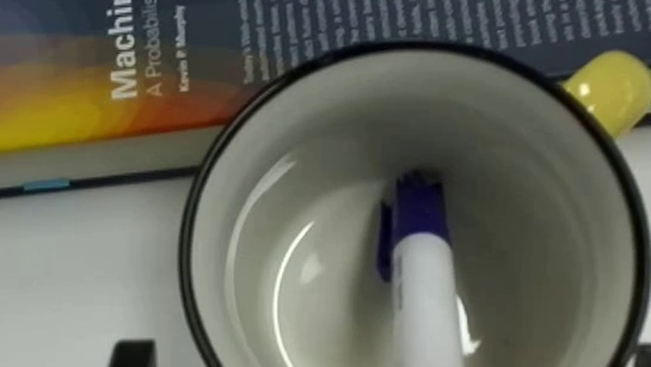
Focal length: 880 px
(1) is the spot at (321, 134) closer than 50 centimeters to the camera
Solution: yep
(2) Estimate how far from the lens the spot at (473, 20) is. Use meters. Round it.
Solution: Looks like 0.25 meters.
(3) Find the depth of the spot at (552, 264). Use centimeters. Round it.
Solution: 21 centimeters or so.
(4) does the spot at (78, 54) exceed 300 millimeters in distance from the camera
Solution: nope
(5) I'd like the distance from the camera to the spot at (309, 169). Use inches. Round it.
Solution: 9 inches from the camera.
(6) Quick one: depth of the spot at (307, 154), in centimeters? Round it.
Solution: Approximately 22 centimeters.
